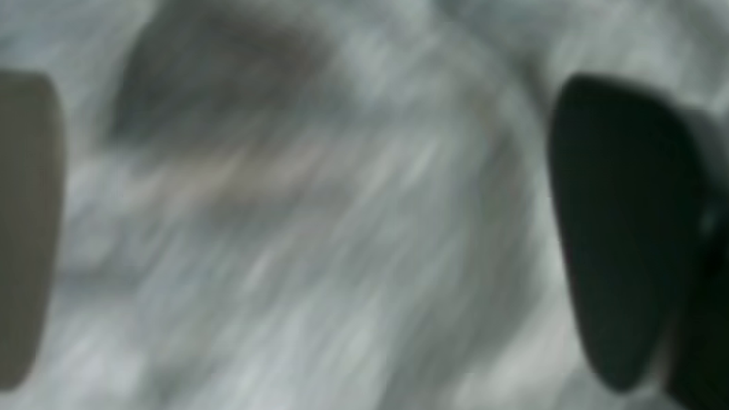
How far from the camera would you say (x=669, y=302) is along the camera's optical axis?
0.080 m

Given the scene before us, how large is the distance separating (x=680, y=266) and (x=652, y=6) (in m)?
0.139

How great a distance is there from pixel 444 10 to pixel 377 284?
0.072m

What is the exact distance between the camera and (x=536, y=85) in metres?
0.194

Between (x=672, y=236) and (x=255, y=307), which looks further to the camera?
(x=255, y=307)

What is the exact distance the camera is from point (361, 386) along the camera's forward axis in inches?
7.48

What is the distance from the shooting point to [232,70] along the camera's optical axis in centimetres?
18.6

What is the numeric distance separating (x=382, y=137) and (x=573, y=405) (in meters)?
0.082

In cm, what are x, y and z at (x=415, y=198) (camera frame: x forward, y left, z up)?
(19.1, -1.2, 0.2)

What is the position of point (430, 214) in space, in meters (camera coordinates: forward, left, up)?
(0.192, -0.016, -0.002)

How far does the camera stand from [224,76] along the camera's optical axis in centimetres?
18.6

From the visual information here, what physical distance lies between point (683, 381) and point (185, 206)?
5.13 inches

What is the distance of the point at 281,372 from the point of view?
188 millimetres

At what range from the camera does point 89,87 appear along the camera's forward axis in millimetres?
183

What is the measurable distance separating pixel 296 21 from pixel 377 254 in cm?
6.2

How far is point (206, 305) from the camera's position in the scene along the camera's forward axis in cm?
18.6

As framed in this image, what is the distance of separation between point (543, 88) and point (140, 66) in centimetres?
10.2

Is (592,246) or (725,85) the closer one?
(592,246)

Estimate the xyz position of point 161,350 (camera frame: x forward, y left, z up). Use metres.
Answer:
(0.184, 0.051, -0.036)

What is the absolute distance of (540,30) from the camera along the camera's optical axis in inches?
7.67

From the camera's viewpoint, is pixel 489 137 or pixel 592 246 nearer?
pixel 592 246
